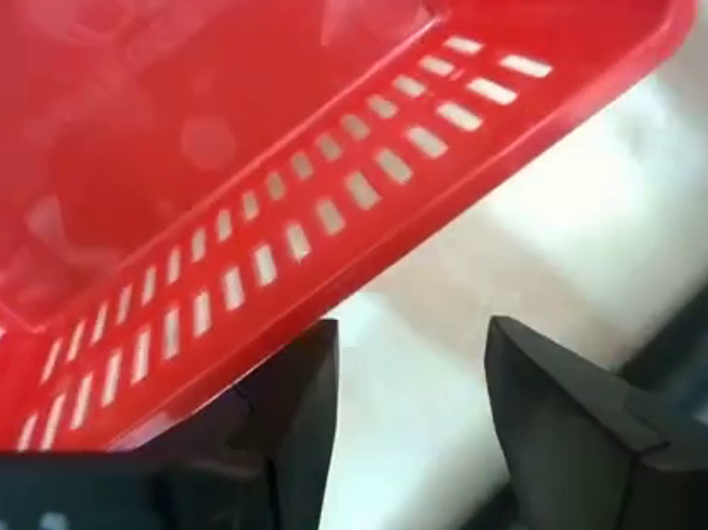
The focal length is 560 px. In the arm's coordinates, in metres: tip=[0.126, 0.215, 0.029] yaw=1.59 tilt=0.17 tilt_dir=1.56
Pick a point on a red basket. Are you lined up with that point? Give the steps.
Red basket: at (153, 132)
Spot straight below the gripper: (376, 258)
Offset right in the picture ~ -0.052 m
Offset up in the picture ~ 0.036 m
Picture right, in the arm's axes = (cos(yaw), sin(yaw)) = (cos(1.59), sin(1.59)) = (-0.019, 1.000)
Picture up, in the arm's axes = (-sin(yaw), cos(yaw)) = (-1.000, -0.019)
Move = offset right * picture right + offset up * picture up = -0.052 * (-0.019, 1.000) + 0.036 * (-1.000, -0.019) = (-0.035, -0.053) m
Target = tip + move = (0.126, 0.215) + (-0.035, -0.053) = (0.091, 0.162) m
Distance to move = sqrt((-0.035)**2 + (-0.053)**2) = 0.064 m
Lined up (within 0.02 m)? 0.064 >= 0.02, so no
